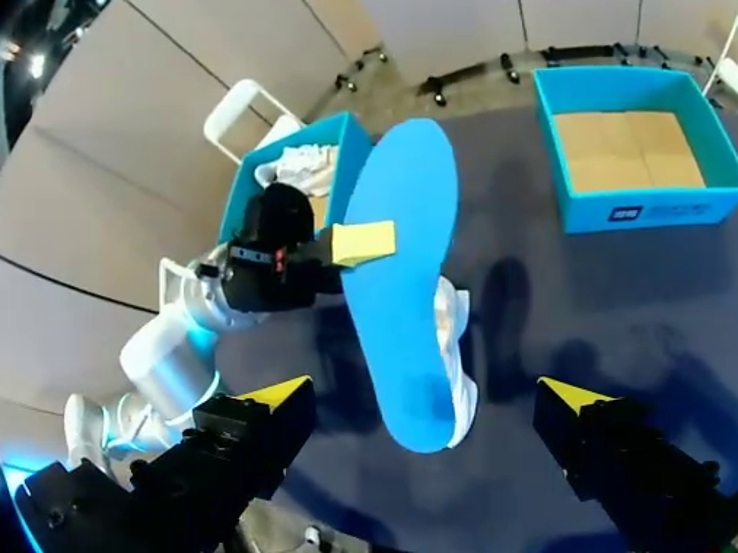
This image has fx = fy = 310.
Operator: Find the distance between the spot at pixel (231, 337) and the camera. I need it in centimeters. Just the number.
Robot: 83.5
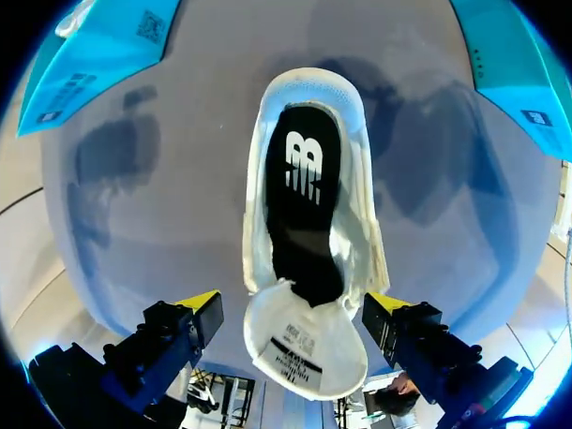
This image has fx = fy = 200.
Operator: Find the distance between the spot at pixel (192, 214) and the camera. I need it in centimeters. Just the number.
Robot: 21.7
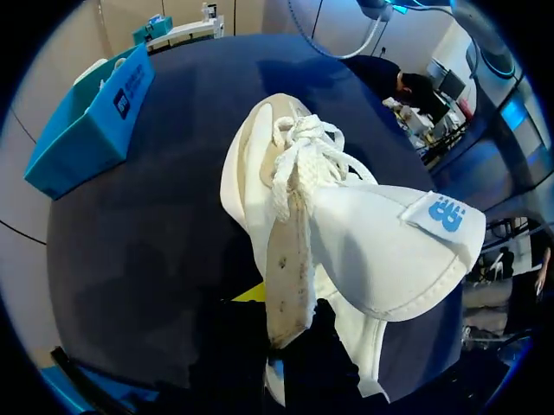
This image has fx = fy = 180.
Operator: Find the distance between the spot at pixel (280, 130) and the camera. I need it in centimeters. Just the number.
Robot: 12.0
